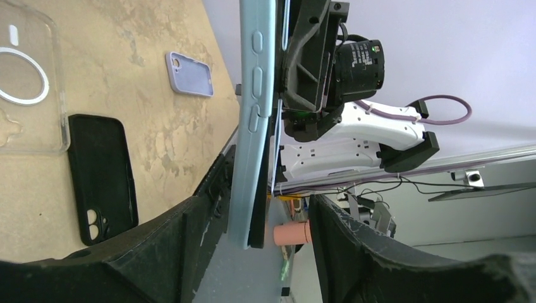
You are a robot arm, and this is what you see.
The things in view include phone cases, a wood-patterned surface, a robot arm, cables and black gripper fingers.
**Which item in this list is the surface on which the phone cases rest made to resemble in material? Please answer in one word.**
Wood

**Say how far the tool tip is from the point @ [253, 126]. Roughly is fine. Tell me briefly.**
0.06 meters.

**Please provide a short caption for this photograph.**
A gripper-mounted camera looks past black fingers toward phone cases on a wooden surface and a white robot arm.

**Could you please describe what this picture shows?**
The picture shows a wide-angle view from a gripper, with several phone cases lying on a wood-patterned surface and a white and black robot arm with cables to the right.

